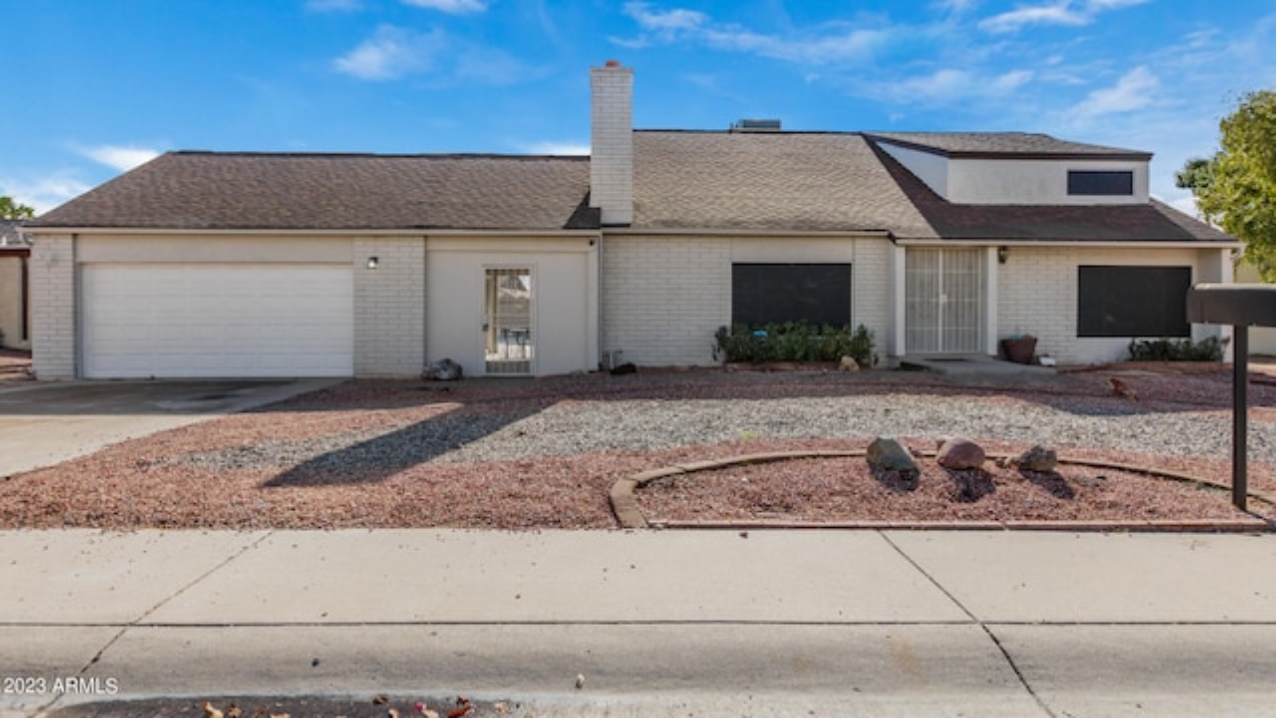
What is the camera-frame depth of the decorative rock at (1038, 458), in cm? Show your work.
Opposite edges: (1013, 461), (1058, 462)
True span across the line of sight ≈ 37.2 cm
Apparent span = √((1058 - 1013)² + (462 - 461)²) = 45 px
Focal length ≈ 790 px
Depth = focal length · true span / apparent span = 790 · 37.2 / 45 = 653.1 cm
